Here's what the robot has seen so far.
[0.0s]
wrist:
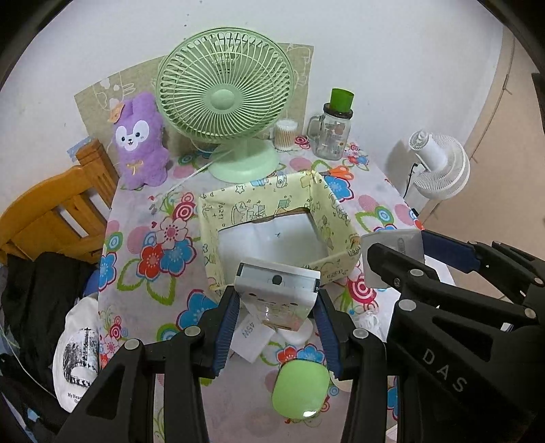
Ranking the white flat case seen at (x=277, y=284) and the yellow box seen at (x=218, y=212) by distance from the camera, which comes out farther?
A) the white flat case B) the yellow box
B) the yellow box
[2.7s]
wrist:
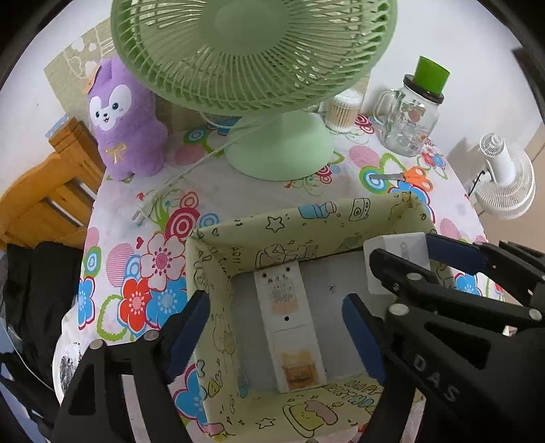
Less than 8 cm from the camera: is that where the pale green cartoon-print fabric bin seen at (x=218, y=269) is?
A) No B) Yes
A) No
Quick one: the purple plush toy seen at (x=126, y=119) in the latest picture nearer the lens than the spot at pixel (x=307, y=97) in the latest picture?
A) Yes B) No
B) No
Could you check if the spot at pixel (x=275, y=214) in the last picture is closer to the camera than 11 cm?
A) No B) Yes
A) No
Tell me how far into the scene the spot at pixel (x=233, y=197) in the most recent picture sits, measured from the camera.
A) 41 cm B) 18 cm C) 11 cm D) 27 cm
D) 27 cm
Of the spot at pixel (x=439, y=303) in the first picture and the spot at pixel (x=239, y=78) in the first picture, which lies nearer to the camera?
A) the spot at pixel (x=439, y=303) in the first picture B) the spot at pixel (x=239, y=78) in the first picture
A) the spot at pixel (x=439, y=303) in the first picture
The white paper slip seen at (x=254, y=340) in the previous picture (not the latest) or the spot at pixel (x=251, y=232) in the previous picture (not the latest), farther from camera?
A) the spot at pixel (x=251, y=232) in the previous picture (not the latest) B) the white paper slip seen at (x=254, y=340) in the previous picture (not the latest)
A) the spot at pixel (x=251, y=232) in the previous picture (not the latest)
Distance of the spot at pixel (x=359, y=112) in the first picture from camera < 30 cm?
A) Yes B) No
B) No
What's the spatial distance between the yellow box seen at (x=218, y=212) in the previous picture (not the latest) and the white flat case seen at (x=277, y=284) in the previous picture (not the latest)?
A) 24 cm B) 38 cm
A) 24 cm
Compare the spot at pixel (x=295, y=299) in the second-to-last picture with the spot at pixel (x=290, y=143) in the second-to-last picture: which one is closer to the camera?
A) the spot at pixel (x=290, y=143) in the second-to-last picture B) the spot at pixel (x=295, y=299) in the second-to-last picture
B) the spot at pixel (x=295, y=299) in the second-to-last picture
